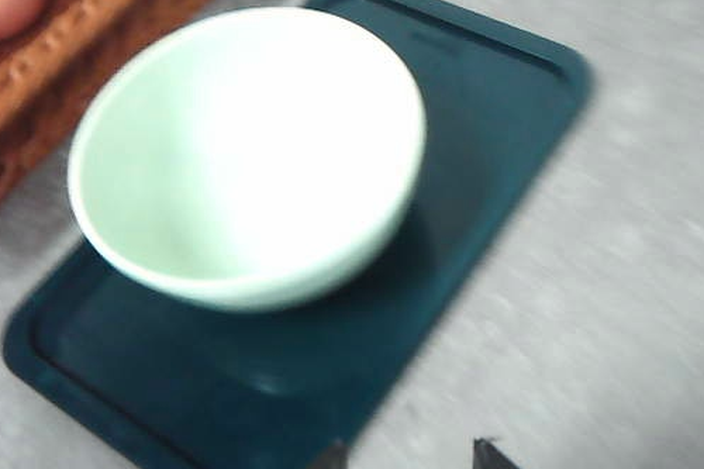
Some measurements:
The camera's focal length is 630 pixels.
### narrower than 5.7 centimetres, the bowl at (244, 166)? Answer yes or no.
No.

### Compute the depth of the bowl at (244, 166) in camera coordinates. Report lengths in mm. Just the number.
290

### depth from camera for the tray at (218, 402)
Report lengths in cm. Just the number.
26.0

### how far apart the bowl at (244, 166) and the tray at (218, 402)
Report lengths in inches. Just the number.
4.2

